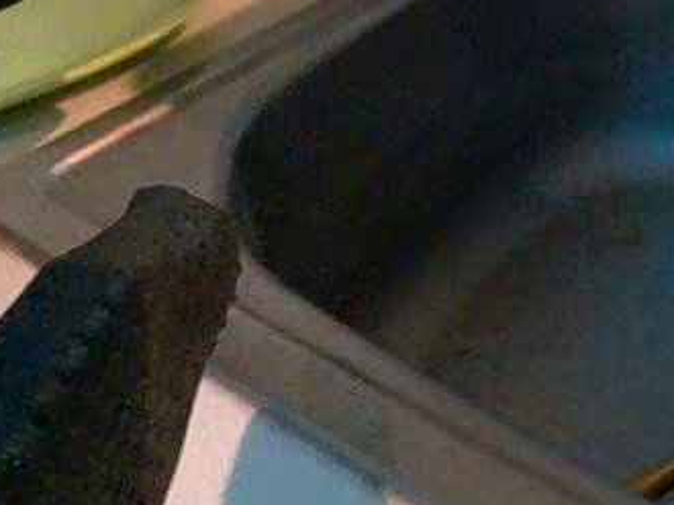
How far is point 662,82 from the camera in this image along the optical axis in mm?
473

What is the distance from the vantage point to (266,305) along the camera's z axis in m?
0.24

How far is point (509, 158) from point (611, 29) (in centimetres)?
9.9

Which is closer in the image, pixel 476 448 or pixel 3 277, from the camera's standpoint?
pixel 476 448

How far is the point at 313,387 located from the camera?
8.44 inches

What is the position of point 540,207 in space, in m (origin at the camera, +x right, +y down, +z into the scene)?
(0.125, -0.027, 0.496)

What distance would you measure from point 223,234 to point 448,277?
1.210ft

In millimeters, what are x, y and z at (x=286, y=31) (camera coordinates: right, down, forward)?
(-24, -103, 380)

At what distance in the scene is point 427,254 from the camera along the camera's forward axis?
458mm

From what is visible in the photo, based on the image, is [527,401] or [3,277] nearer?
[3,277]

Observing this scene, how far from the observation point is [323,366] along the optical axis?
21.8 centimetres

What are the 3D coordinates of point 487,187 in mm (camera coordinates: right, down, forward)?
(89, -39, 482)

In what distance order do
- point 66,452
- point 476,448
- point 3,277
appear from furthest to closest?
1. point 3,277
2. point 476,448
3. point 66,452

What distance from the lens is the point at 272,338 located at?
0.23 m

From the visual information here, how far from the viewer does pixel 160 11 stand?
40.1 centimetres

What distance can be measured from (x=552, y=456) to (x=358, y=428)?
1.81 inches

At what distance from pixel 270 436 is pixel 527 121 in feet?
1.09

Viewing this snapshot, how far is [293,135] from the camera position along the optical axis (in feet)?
1.17

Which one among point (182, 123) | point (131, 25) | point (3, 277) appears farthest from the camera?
point (131, 25)

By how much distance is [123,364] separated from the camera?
7.6 cm

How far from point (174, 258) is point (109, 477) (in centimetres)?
2.3

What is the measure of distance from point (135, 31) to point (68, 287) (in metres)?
0.33

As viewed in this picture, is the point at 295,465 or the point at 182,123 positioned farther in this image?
the point at 182,123
